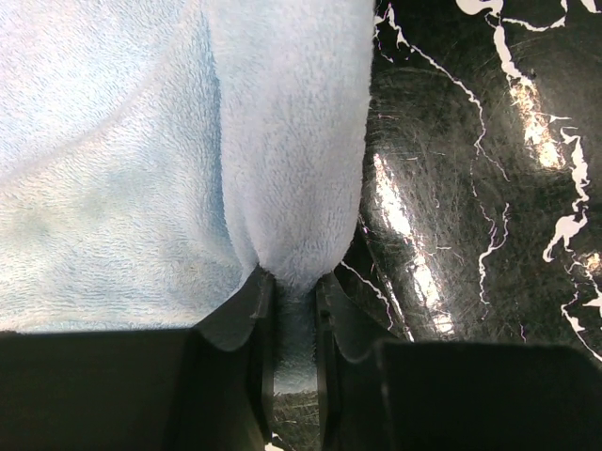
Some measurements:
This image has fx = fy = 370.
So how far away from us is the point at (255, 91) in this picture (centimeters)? 12.3 centimeters.
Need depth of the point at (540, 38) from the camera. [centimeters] The camera is 13.8 centimeters from the point at (540, 38).
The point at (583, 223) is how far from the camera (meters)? Somewhere near 0.146 meters.
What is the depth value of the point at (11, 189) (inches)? The camera is 6.2 inches from the point at (11, 189).
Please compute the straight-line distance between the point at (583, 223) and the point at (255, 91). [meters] Close to 0.138 meters.
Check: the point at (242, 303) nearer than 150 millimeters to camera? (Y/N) Y.
